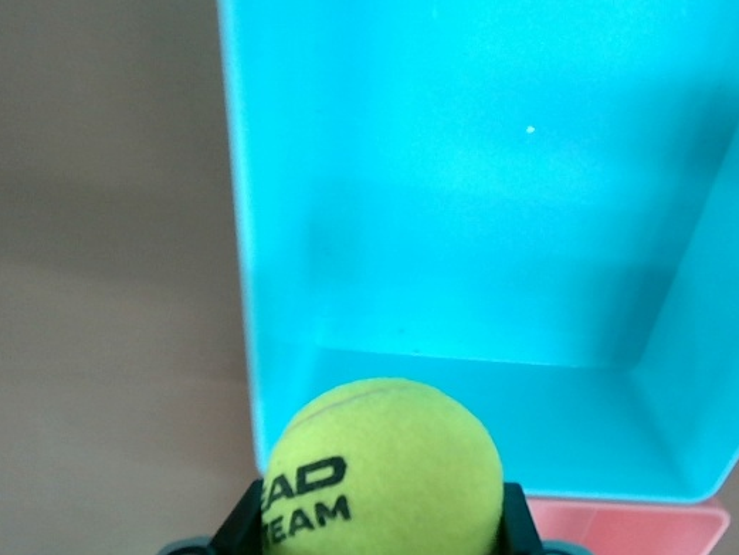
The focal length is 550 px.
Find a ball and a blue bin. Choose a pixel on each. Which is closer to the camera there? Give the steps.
Ball: pixel (383, 506), depth ≈ 11.4 cm
Blue bin: pixel (707, 307), depth ≈ 30.2 cm
Depths: 11.4 < 30.2
Closer: ball
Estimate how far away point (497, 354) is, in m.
0.36
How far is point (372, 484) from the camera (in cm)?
11.6
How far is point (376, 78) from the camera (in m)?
0.26
